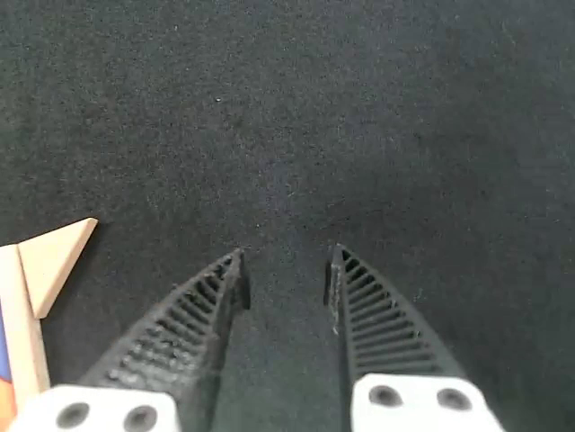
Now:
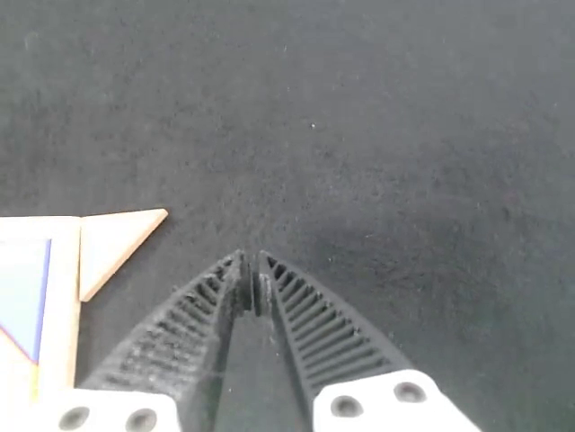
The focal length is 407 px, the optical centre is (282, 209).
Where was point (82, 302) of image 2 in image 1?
[40, 319]
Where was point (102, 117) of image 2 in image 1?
[16, 143]
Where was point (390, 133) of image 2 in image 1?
[295, 89]
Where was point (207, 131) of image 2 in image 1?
[117, 131]
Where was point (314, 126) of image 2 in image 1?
[219, 100]
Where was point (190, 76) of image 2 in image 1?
[89, 80]
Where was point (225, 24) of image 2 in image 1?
[111, 19]
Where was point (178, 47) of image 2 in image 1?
[71, 54]
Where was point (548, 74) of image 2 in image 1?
out of view
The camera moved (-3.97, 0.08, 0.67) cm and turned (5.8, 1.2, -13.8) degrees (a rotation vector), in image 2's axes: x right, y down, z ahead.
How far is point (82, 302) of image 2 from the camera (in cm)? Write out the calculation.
In image 1: (40, 319)
Lens distortion: small
Without the rotation = (40, 319) rotated by (-5.8, -1.2, 13.8) degrees = (-3, 301)
Parallax in x = -3 − 82 = -85 px
Pixels from centre = -3 − 282 = -285 px
Depth = (focal length × move right − pixels from centre × move ahead) ÷ parallax = (407 × (-3.97) − (-285) × 0.67) ÷ (-85) = (-1615.79 − (-190.95)) ÷ (-85) = -1424.84 ÷ (-85) = 16.8 cm
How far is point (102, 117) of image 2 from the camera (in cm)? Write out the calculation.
In image 1: (16, 143)
Lens distortion: small
Without the rotation = (16, 143) rotated by (-5.8, -1.2, 13.8) degrees = (27, 122)
Parallax in x = 27 − 102 = -75 px
Pixels from centre = 27 − 282 = -255 px
Depth = (focal length × move right − pixels from centre × move ahead) ÷ parallax = (407 × (-3.97) − (-255) × 0.67) ÷ (-75) = (-1615.79 − (-170.85)) ÷ (-75) = -1444.94 ÷ (-75) = 19.3 cm
